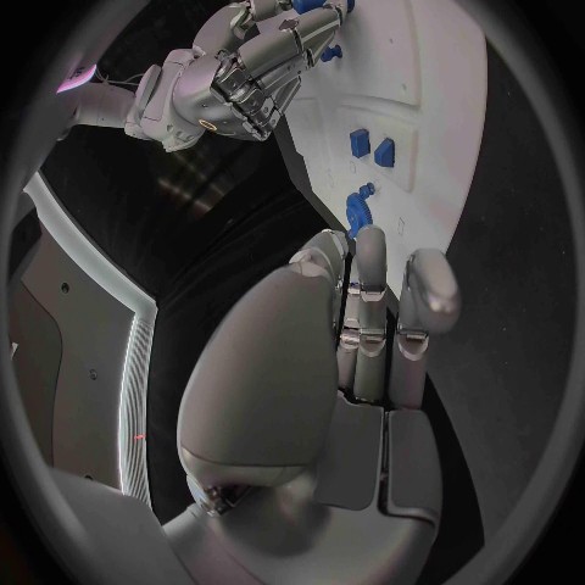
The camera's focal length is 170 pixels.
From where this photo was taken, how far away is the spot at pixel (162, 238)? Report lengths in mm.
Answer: 950 mm
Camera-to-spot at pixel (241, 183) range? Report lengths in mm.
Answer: 1019 mm
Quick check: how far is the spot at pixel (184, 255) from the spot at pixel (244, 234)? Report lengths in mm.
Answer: 528 mm
